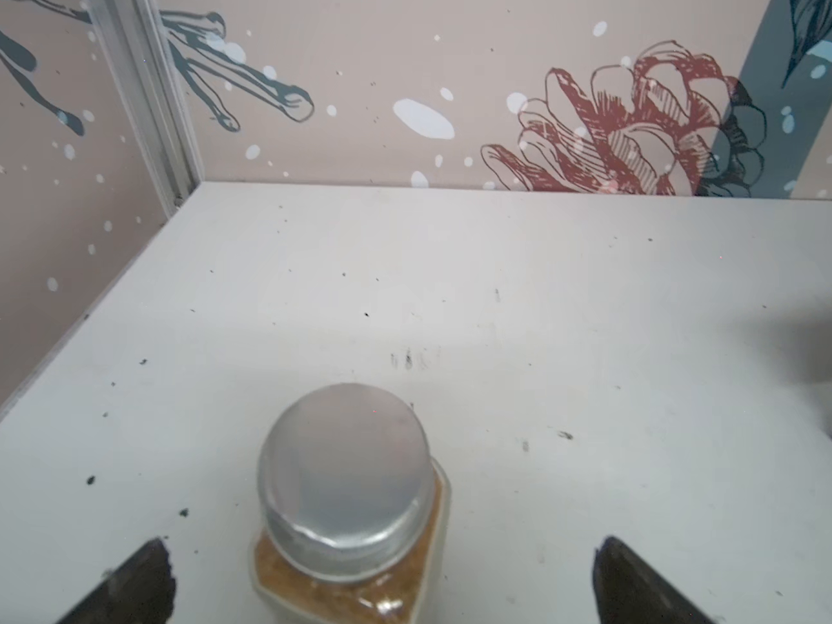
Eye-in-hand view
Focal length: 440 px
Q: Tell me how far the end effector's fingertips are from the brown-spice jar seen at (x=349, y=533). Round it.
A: About 1 cm.
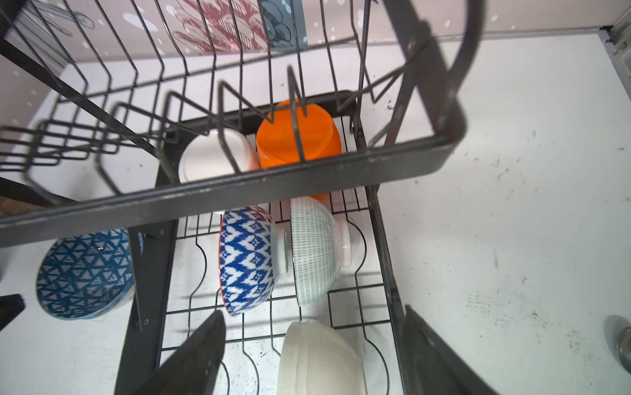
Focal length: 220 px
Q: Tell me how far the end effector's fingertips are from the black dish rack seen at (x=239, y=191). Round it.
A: About 6 cm.
